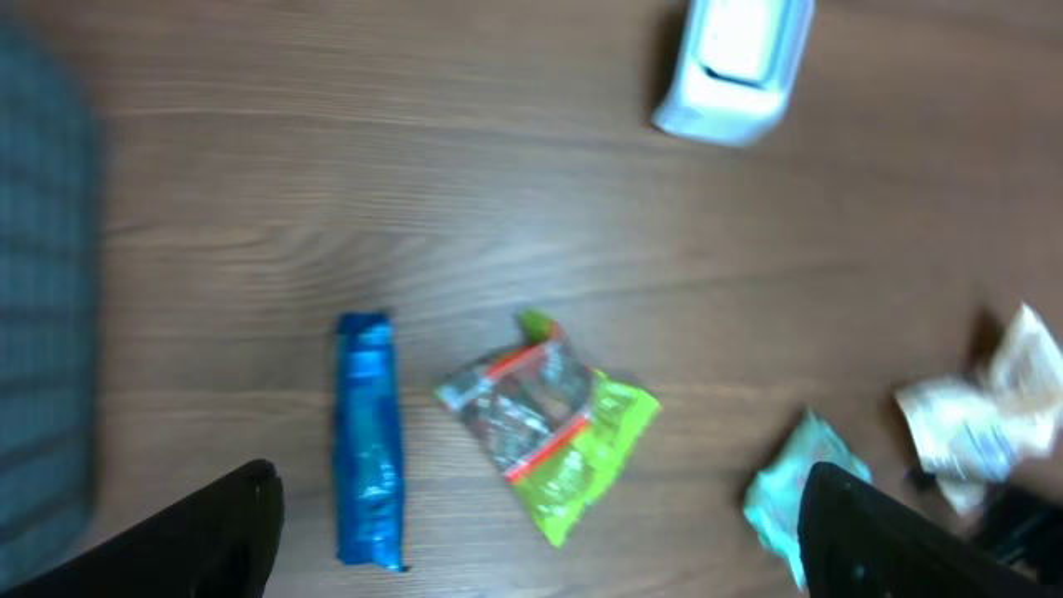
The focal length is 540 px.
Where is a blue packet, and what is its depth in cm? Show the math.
Position in the image: (367, 459)
Edge pixels: (362, 314), (372, 563)
Apparent span = √((372 − 362)² + (563 − 314)²) = 249 px
Physical span ≈ 17.6 cm
Depth = focal length × physical span ÷ apparent span = 540 × 17.6 ÷ 249 = 38.2 cm
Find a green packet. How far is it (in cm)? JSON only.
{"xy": [555, 417], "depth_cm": 40.4}
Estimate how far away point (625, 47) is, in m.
0.482
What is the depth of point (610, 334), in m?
0.463
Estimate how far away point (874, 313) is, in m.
0.522
